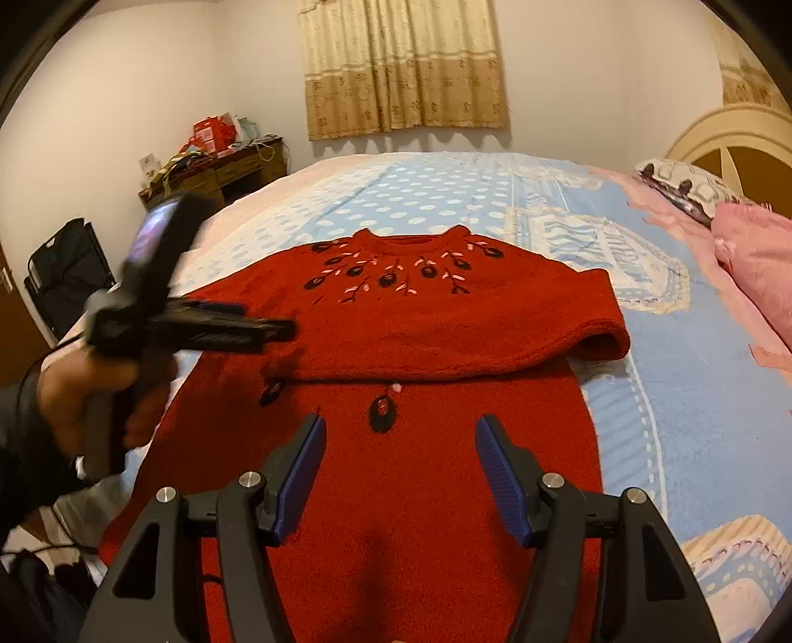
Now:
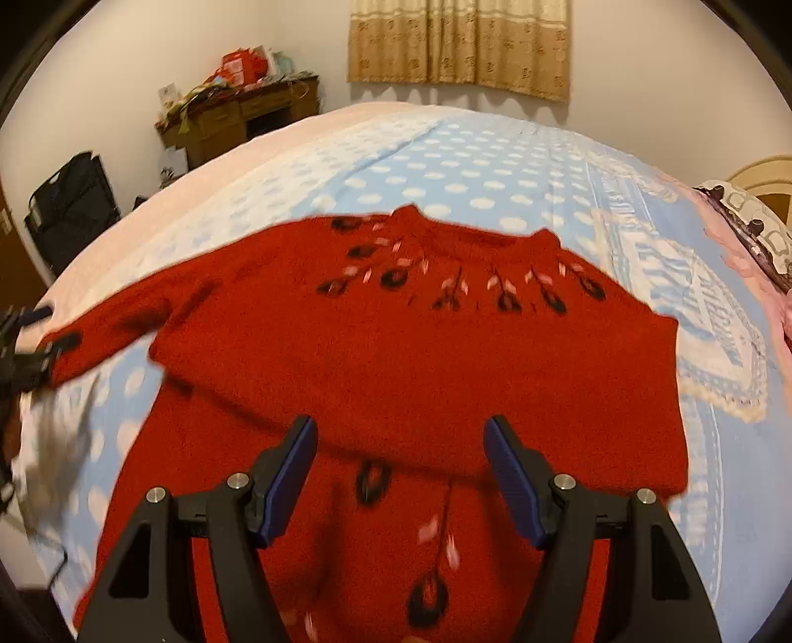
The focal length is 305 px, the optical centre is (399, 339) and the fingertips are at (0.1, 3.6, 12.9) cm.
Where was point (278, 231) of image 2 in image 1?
[274, 259]
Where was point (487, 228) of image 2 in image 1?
[418, 234]
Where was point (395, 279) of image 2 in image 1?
[356, 271]
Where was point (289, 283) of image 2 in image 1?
[286, 287]
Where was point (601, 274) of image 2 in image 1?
[502, 244]
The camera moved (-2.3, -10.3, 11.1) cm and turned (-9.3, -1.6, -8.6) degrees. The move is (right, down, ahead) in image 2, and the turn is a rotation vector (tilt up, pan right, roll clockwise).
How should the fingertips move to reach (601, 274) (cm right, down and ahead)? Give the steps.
Match in image 1: (502, 244)
Lens distortion: significant, but it mostly cancels in the depth
Corrected for the turn = (502, 244) rotated by (9.3, 1.6, 8.6) degrees = (536, 204)
Parallax in y = 204 - 274 = -70 px
Pixels from centre = 204 - 339 = -135 px
Depth = (focal length * move down - pixels from centre * move ahead) / parallax = (305 * (-10.3) - (-135) * 11.1) / (-70) = (-3141.5 - (-1498.5)) / (-70) = -1643 / (-70) = 23.5 cm
Right of the camera ≈ 19.0 cm
Down from the camera ≈ -6.1 cm
From the fingertips = (right, down, depth) - fingertips = (19.0, -6.1, 23.5) - (0.1, 3.6, 12.9) = (18.9, -9.7, 10.6) cm
Between the fingers? no
